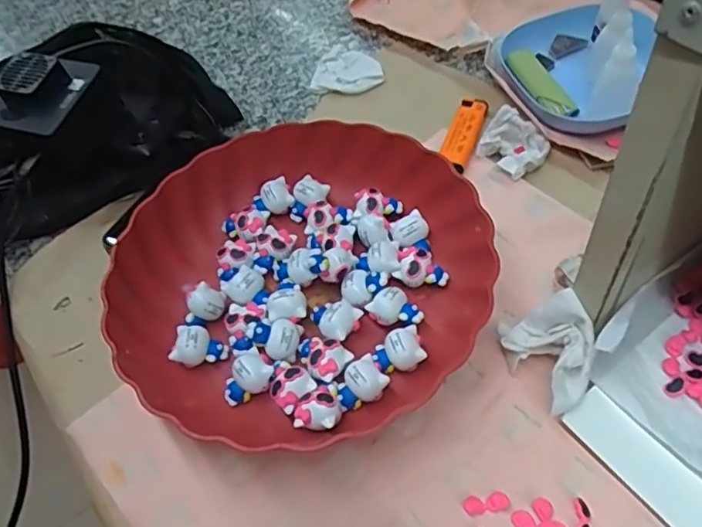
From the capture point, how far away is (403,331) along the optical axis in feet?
1.229

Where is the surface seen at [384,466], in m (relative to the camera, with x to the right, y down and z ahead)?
(0.020, 0.118, 0.350)

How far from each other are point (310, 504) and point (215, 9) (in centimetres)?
55.8

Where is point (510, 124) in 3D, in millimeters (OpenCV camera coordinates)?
(125, -109, 473)

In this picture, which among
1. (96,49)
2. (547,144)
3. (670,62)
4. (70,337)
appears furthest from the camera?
(96,49)

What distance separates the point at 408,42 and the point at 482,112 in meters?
0.137

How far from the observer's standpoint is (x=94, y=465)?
370mm

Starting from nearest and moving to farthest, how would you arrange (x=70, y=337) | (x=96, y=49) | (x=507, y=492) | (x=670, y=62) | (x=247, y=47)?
1. (x=670, y=62)
2. (x=507, y=492)
3. (x=70, y=337)
4. (x=96, y=49)
5. (x=247, y=47)

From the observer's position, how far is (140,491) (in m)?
0.360

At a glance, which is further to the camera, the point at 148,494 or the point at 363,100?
the point at 363,100

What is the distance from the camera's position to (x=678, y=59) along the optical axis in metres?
0.213

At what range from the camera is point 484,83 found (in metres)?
0.548

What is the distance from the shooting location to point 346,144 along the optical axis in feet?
1.492

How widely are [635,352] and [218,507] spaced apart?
258 mm

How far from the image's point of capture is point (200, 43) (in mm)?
638

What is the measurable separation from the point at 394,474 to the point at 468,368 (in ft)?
0.255

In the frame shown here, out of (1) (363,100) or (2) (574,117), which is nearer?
(2) (574,117)

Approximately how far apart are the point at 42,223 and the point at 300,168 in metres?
0.218

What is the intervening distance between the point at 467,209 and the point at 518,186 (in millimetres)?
80

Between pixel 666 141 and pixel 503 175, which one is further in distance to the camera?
pixel 503 175

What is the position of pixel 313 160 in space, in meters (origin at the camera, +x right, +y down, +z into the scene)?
(-0.029, -0.079, 0.460)

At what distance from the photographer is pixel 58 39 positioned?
577mm

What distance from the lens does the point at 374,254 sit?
413 mm
